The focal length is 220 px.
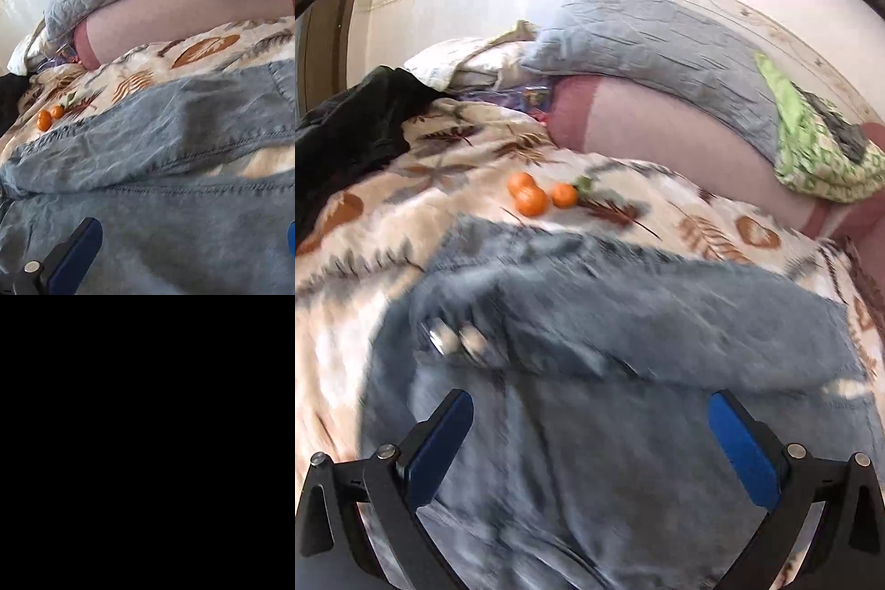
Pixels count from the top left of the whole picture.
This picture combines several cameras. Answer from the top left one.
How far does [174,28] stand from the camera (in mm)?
571

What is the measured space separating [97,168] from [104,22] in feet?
1.793

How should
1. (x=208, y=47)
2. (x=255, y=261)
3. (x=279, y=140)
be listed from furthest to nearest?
1. (x=208, y=47)
2. (x=279, y=140)
3. (x=255, y=261)

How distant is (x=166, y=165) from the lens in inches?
9.20

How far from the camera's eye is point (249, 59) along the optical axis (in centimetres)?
33.5

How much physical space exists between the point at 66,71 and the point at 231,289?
2.603 ft

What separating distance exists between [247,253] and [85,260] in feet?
0.406

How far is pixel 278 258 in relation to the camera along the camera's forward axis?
132 millimetres

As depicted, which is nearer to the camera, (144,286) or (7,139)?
(144,286)

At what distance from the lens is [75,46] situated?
73.3 cm

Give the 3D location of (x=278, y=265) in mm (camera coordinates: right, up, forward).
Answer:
(94, -90, 128)

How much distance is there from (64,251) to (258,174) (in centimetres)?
18.8

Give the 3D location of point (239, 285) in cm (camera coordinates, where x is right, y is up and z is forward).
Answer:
(6.3, -10.3, 13.3)

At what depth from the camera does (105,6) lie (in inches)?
24.08

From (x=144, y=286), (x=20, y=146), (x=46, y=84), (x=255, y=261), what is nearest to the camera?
(x=255, y=261)

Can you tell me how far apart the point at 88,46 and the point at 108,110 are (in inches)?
16.48

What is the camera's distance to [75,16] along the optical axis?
64.0cm

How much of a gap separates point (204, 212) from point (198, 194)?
0.022 meters

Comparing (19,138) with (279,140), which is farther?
(19,138)

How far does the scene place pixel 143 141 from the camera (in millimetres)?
286

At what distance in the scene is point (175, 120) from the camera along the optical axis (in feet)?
0.815

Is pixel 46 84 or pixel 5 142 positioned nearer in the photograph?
pixel 5 142

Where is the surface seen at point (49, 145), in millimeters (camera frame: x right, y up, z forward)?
(-183, 4, 388)
